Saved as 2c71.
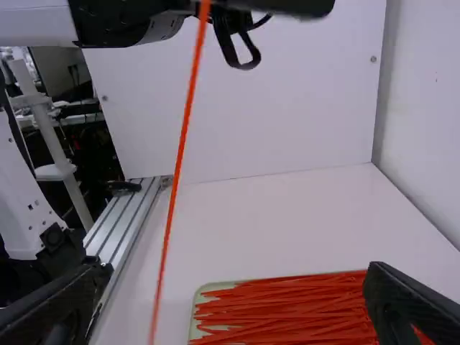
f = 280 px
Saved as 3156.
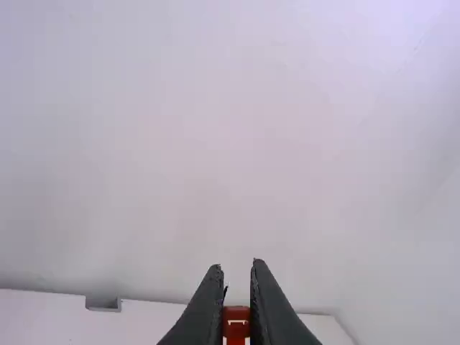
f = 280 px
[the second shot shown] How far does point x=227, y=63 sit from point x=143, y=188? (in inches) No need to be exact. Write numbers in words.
ten inches
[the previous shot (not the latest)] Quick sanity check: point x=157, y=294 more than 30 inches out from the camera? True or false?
false
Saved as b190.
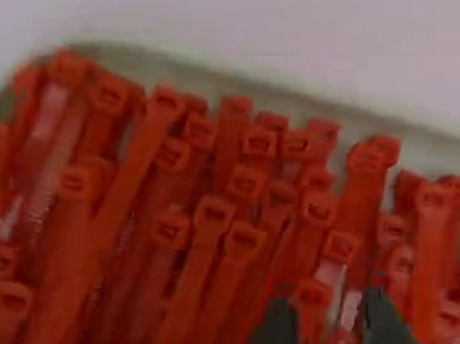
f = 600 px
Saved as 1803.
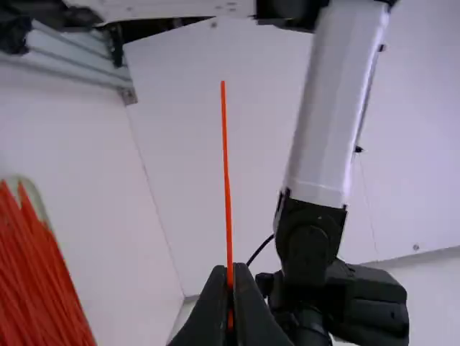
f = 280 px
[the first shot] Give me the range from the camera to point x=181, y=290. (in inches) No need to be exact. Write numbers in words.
twenty-one inches
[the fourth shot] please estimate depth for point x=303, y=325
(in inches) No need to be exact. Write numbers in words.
nine inches
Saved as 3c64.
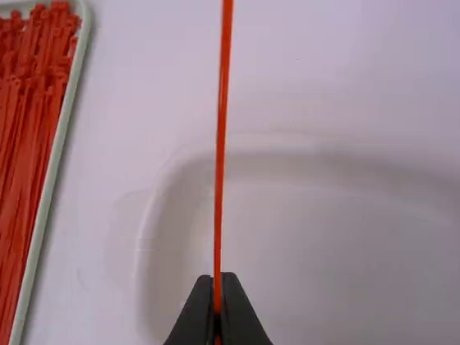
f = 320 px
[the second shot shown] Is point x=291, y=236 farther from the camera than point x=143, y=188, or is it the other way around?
point x=291, y=236
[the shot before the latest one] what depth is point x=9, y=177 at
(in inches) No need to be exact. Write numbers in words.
fifteen inches
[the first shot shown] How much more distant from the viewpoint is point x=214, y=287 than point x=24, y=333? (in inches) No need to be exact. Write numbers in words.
eighteen inches
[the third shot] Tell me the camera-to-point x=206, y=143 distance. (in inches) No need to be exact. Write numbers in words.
six inches
